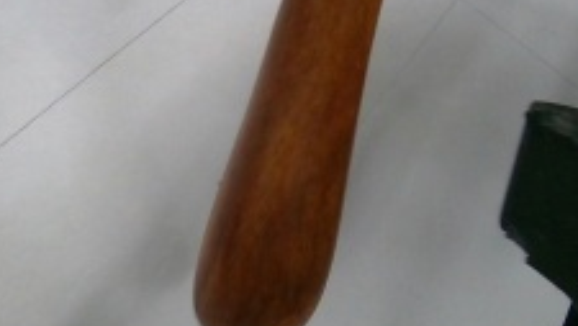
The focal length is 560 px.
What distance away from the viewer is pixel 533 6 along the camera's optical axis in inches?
12.91

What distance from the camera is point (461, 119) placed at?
26.6cm

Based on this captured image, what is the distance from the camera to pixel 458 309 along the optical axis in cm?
21.9

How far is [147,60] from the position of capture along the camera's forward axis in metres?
0.22

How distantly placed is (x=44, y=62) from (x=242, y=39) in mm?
83

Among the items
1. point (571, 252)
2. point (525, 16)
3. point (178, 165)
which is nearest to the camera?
point (571, 252)

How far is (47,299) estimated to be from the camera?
16.2 cm

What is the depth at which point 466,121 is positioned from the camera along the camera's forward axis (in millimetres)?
267

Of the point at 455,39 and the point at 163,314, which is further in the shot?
the point at 455,39

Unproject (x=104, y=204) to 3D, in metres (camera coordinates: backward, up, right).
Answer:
(-0.183, -0.014, -0.063)

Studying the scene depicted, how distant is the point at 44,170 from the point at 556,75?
0.835 feet

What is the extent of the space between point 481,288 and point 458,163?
55mm

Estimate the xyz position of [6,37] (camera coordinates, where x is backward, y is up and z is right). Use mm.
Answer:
(-197, 48, -106)

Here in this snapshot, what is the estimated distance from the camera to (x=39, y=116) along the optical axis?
188 mm

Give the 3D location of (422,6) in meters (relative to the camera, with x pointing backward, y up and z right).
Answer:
(-0.293, 0.078, 0.065)

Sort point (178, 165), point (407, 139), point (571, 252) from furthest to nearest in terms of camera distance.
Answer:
1. point (407, 139)
2. point (178, 165)
3. point (571, 252)

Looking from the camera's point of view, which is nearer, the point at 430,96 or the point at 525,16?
the point at 430,96

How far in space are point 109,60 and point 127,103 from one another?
0.02 meters

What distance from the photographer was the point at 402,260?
219mm

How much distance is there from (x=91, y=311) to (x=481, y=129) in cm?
18.9

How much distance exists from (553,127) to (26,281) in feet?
0.48

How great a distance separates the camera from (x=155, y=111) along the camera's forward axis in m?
0.21

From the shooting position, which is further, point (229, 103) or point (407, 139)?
point (407, 139)
